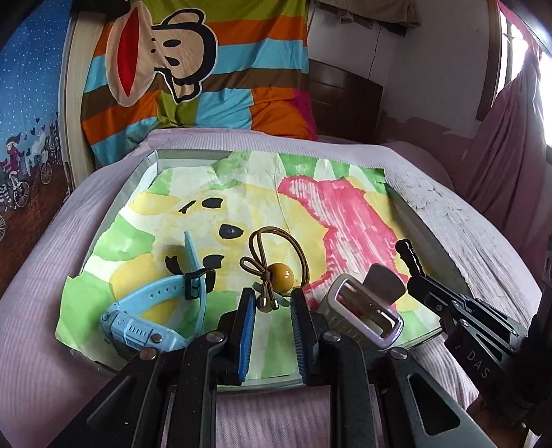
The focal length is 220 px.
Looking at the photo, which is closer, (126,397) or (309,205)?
(126,397)

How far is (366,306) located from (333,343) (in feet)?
0.269

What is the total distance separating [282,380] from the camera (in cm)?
10.5

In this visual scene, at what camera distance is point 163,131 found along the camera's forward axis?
2.785 feet

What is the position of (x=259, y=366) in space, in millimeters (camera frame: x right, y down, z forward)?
(-10, 86, 113)

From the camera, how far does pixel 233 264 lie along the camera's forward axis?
0.173 meters

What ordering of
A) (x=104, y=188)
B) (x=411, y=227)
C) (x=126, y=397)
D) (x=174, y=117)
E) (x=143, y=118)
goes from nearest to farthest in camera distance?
(x=126, y=397)
(x=104, y=188)
(x=411, y=227)
(x=143, y=118)
(x=174, y=117)

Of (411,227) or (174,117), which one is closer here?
(411,227)

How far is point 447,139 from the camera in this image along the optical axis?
0.882 metres

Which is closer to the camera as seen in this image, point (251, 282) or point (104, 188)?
point (251, 282)

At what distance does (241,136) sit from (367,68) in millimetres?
1530

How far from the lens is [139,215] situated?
180 mm

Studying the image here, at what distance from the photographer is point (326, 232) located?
9.20 inches

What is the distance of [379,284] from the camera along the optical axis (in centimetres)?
14.1

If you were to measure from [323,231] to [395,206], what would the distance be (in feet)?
0.492

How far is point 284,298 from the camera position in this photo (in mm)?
118

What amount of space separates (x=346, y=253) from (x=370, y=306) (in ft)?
0.271

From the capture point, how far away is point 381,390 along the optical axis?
55 millimetres

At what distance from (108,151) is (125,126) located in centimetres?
17.3

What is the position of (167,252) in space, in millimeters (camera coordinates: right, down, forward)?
(-88, 22, 164)

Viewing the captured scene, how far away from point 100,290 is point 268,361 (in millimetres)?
118

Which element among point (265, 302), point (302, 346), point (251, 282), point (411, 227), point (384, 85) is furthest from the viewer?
point (384, 85)

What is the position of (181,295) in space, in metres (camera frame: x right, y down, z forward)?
(-0.064, 0.048, 0.134)
